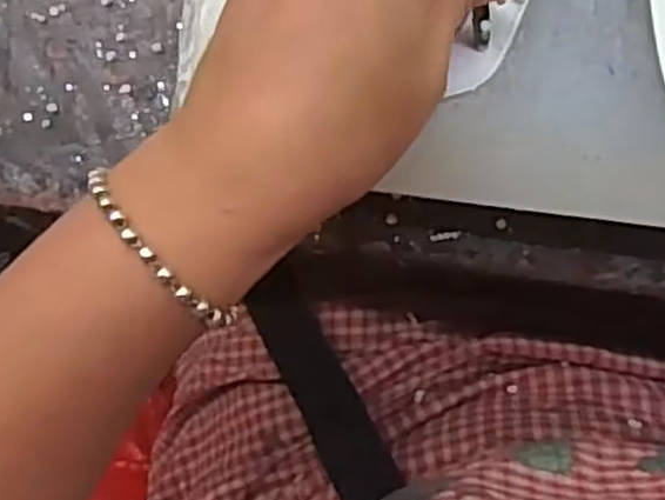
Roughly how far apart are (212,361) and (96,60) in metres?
0.21

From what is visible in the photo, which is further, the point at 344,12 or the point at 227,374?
the point at 227,374

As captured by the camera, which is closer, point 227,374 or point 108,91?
point 108,91

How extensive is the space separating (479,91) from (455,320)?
0.737 ft

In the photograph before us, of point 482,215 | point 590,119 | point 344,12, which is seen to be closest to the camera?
point 344,12

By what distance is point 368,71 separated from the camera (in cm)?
22.7

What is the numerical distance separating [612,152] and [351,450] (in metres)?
0.21

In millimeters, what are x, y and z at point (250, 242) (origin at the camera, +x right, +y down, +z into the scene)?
(-22, -2, 232)

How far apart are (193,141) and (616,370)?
1.054ft

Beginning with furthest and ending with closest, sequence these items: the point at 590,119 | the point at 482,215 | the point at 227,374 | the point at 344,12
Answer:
1. the point at 227,374
2. the point at 482,215
3. the point at 590,119
4. the point at 344,12

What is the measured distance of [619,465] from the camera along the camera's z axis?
0.34 meters

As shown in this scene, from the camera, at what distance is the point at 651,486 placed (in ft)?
1.07

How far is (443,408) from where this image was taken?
1.537 ft

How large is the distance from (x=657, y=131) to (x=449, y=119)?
0.07 meters

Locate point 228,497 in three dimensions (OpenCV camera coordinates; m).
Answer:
(-0.057, 0.132, 0.480)

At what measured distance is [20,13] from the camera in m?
0.36

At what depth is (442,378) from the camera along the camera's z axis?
48.0 centimetres

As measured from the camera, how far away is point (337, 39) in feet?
0.73

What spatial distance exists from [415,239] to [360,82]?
13.7 cm

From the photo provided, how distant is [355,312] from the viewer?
487 mm

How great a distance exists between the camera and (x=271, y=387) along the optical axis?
1.594 feet

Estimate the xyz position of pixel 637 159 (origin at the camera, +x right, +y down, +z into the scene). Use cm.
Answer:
(10.8, -3.3, 30.8)
